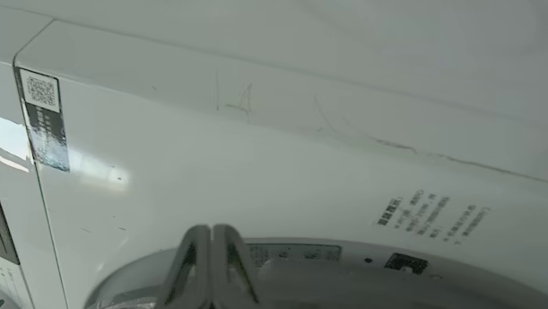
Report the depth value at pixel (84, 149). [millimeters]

251 millimeters.

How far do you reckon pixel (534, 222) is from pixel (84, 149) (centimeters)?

24.5 centimeters.

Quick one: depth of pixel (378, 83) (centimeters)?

28.0 centimeters.

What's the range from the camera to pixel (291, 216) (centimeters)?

26.0 centimeters.

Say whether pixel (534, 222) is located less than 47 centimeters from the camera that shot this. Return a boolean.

True

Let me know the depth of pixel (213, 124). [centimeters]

22.8 centimeters.

